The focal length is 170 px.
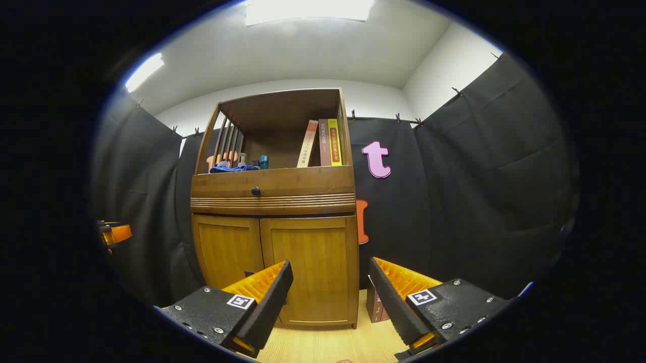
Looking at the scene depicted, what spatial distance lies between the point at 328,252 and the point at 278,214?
0.188 m

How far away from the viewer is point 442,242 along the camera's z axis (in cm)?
84.6

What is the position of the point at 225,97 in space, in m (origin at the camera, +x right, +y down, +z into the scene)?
(-1.437, -1.452, 1.698)

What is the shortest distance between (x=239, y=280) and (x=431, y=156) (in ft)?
4.794

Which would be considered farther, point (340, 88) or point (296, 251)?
point (340, 88)

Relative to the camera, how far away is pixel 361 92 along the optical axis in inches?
80.57

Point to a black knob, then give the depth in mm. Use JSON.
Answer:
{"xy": [256, 191], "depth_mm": 431}

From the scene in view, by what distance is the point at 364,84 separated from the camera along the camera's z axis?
2.112 metres

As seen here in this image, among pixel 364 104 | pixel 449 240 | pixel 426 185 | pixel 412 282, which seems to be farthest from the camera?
pixel 364 104

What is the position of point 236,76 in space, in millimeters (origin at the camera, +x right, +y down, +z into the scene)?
(-1331, -1869, 1628)

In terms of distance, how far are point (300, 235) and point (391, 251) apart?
2.703 ft

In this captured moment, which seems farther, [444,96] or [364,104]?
[364,104]

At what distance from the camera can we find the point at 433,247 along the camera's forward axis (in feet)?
3.024

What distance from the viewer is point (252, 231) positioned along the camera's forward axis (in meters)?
0.424

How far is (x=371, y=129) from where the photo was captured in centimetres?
118.8

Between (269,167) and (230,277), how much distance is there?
0.753 metres

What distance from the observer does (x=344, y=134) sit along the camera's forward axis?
0.563m

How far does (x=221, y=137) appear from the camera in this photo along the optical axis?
682 mm
